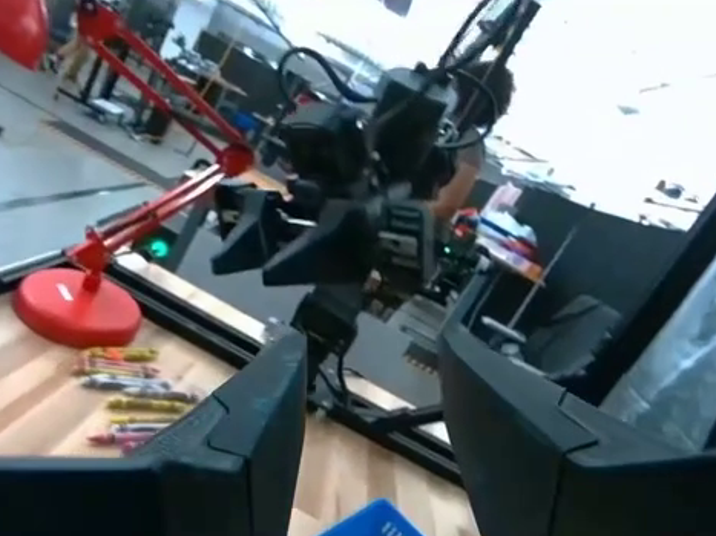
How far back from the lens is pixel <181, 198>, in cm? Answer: about 63.4 cm
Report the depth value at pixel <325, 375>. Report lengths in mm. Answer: about 727 mm
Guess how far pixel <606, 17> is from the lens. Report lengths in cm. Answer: about 416.9 cm
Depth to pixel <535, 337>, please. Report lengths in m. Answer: about 2.784 m
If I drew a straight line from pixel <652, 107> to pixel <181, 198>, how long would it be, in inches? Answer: about 185.3 in
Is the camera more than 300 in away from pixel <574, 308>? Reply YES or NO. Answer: NO
